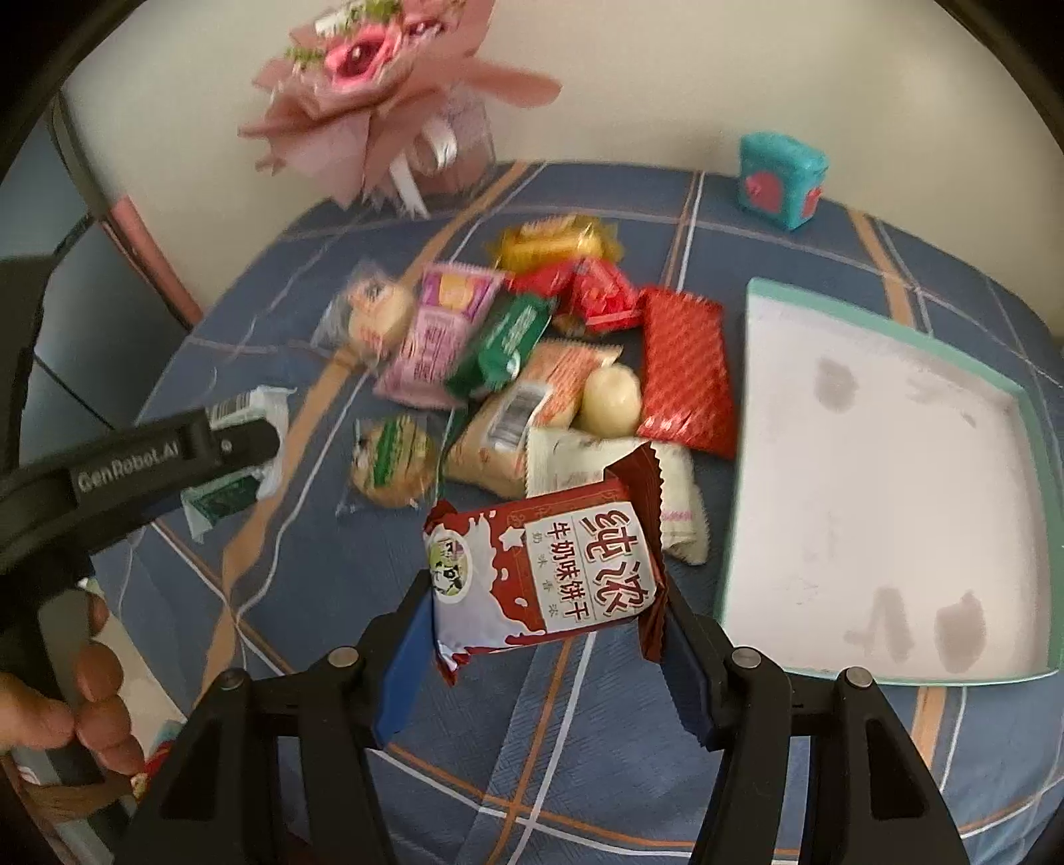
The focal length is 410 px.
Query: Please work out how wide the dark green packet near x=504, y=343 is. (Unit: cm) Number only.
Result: 3.0
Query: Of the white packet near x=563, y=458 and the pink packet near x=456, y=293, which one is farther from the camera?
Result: pink packet
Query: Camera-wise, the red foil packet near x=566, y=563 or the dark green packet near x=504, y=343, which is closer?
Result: red foil packet
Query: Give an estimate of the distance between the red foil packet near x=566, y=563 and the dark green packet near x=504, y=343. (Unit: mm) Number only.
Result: 142
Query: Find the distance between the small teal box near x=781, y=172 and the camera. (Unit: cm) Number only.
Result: 25.5
